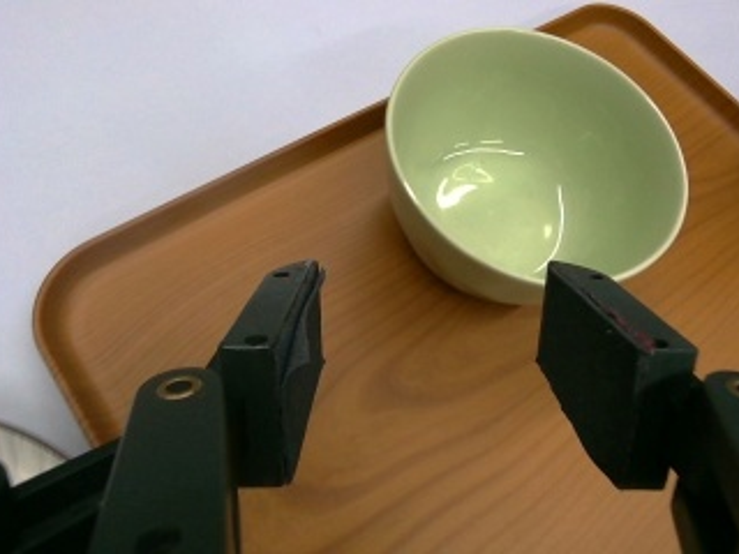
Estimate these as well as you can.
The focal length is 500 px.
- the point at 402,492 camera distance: 19.4 centimetres.
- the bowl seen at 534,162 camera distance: 25.1 centimetres.
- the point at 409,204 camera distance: 17.9 centimetres.
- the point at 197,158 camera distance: 24.4 centimetres.
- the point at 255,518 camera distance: 18.3 centimetres.
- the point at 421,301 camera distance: 22.8 centimetres.
